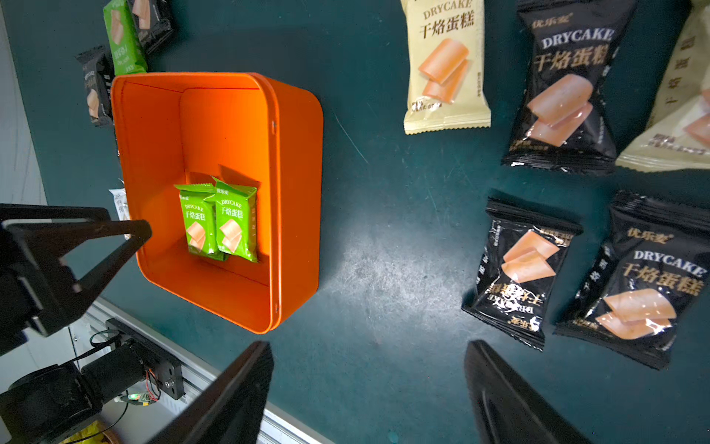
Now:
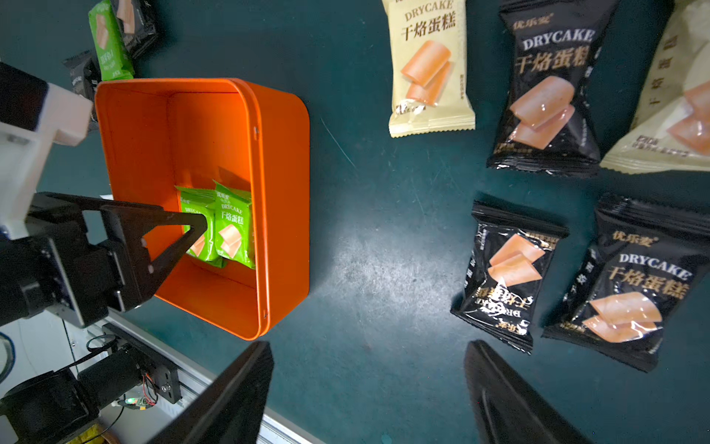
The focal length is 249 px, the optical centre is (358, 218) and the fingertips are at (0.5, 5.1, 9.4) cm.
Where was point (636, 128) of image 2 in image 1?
[653, 126]
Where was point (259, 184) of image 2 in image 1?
[275, 179]
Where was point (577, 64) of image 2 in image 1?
[595, 63]
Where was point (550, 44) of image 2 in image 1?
[570, 42]
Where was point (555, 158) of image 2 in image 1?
[570, 156]
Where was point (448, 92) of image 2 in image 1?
[465, 89]
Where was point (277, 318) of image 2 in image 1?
[287, 312]
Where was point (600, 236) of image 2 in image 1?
[614, 233]
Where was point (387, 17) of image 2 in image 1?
[405, 16]
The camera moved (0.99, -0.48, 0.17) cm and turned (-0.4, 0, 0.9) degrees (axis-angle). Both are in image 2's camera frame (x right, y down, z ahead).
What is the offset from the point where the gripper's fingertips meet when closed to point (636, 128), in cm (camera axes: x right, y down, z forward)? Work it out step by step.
In image 1: (653, 126)
Lens distortion: small
Corrected for the turn = (653, 126) rotated by (0.4, 0, -0.9) degrees = (652, 119)
Shift in x = 652 - 636 = 16 px
Pixels from centre = 652 - 358 = 294 px
Depth = (focal length * move right - pixels from centre * move ahead) / shift = (249 * 0.99 - 294 * 0.17) / 16 = (246.51 - 49.98) / 16 = 196.53 / 16 = 12.3 cm
Right of the camera ≈ 13.8 cm
Down from the camera ≈ -4.1 cm
Offset = (right, down, depth) - fingertips = (13.8, -4.1, 12.3) - (0.5, 5.1, 9.4) = (13.3, -9.2, 2.9) cm
Between the fingers? no
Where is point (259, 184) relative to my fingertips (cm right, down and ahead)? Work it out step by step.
In image 1: (275, 179)
Lens distortion: small
Corrected for the turn = (275, 179) rotated by (0.4, 0, -0.9) degrees = (274, 179)
Shift in x = 274 - 259 = 15 px
Pixels from centre = 274 - 358 = -84 px
Depth = (focal length * move right - pixels from centre * move ahead) / shift = (249 * 0.99 - (-84) * 0.17) / 15 = (246.51 - (-14.28)) / 15 = 260.79 / 15 = 17.4 cm
Right of the camera ≈ -7.0 cm
Down from the camera ≈ -2.2 cm
Offset = (right, down, depth) - fingertips = (-7.0, -2.2, 17.4) - (0.5, 5.1, 9.4) = (-7.5, -7.3, 8.0) cm
Between the fingers? no
